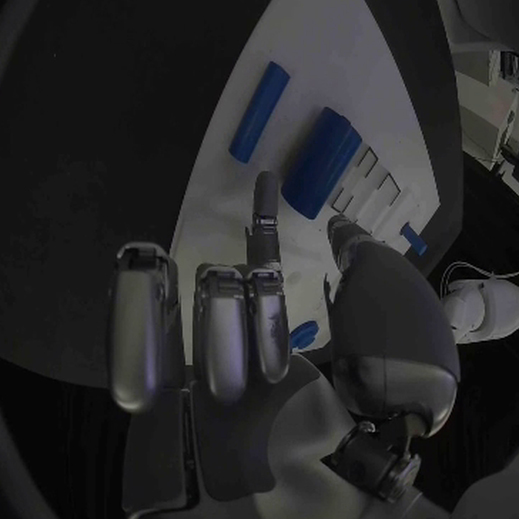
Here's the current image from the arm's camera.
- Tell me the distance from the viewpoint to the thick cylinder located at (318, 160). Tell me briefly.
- The depth is 0.12 m.
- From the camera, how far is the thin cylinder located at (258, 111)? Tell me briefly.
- The depth is 0.10 m.
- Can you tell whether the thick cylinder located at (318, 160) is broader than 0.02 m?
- Yes
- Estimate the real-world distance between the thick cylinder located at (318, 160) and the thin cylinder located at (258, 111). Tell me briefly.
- It's about 0.05 m.
